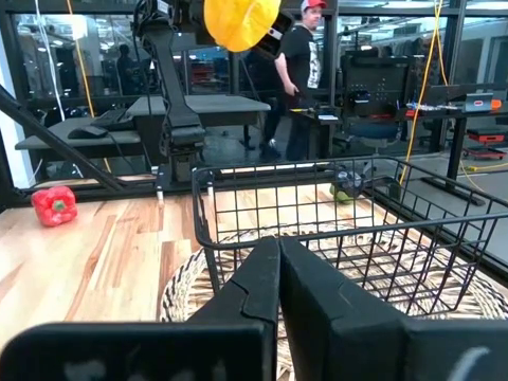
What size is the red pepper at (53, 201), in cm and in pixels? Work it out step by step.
Physical size ≈ 6.3 cm
Endpoints: (49, 188), (61, 222)
Size in pixels = √((61 − 49)² + (222 − 188)²) = 36 px
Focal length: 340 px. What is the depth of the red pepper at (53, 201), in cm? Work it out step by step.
Distance from the camera = focal length × physical size / size in pixels = 340 × 6.3 / 36 = 59.5 cm
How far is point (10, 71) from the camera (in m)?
3.307
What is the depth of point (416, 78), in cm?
248.5
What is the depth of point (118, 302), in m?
0.401
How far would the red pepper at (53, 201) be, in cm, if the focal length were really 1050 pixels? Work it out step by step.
Distance from the camera = focal length × physical size / size in pixels = 1050 × 6.3 / 36 = 183.8 cm
